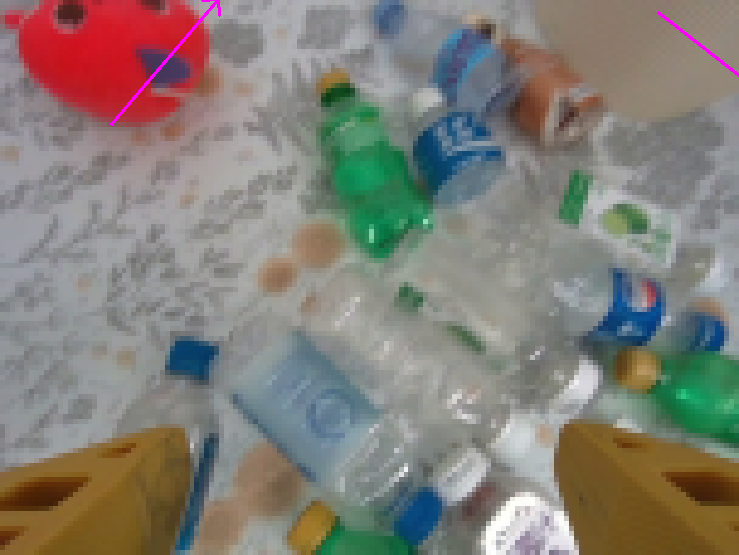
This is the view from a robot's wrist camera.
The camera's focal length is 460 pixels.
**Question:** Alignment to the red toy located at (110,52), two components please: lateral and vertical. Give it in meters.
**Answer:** 0.178 m left; 0.079 m up

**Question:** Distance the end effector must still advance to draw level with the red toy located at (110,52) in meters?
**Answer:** 0.271 m

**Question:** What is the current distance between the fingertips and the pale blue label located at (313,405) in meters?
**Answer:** 0.178 m

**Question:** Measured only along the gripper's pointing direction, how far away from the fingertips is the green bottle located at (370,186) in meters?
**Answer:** 0.260 m

